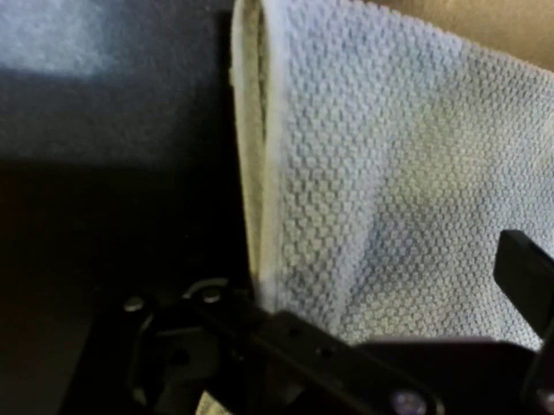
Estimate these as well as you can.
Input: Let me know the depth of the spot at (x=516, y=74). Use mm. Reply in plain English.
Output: The distance from the camera to the spot at (x=516, y=74) is 183 mm.
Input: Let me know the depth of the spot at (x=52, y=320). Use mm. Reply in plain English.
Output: The distance from the camera to the spot at (x=52, y=320) is 123 mm.
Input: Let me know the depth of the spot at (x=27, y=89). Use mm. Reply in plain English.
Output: The distance from the camera to the spot at (x=27, y=89) is 111 mm.
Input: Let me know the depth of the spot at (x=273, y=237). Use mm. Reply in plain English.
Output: The distance from the camera to the spot at (x=273, y=237) is 130 mm.
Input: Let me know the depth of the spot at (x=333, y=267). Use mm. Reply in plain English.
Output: The distance from the camera to the spot at (x=333, y=267) is 144 mm.
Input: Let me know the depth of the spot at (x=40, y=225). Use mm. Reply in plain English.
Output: The distance from the camera to the spot at (x=40, y=225) is 117 mm.
